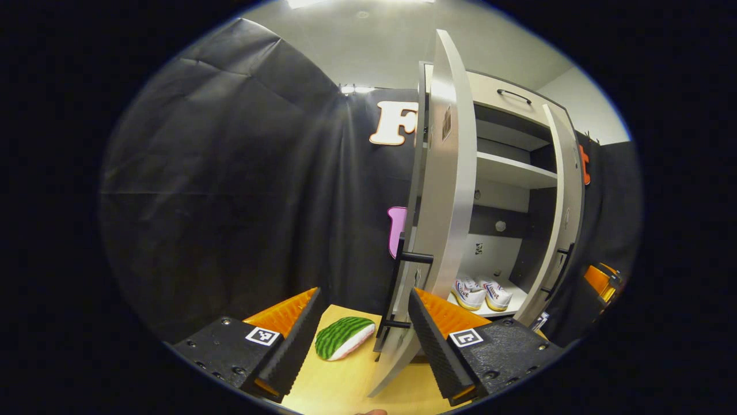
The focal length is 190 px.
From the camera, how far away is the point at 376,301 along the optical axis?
772 mm

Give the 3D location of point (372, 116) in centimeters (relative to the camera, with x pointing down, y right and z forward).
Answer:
(-46.1, 1.7, 71.0)

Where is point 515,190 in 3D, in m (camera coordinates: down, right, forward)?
(-0.086, 0.586, 0.566)

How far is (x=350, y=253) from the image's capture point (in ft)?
2.485

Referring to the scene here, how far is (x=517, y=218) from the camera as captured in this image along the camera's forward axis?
0.565 metres

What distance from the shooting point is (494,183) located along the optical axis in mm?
582

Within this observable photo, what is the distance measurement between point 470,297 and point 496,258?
300 mm

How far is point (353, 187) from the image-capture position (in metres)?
0.724

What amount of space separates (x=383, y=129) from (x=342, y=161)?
237 mm

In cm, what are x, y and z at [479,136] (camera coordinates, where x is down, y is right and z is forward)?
(-30.7, 41.1, 54.3)

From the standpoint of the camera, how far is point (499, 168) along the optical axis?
369 mm

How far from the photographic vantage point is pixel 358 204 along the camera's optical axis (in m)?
0.740

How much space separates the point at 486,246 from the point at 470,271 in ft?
0.420

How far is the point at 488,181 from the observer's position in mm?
578

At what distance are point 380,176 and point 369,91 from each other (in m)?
0.473

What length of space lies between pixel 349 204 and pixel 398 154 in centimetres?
30.4

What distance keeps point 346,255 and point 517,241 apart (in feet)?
2.409

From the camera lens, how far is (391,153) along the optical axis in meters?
0.714
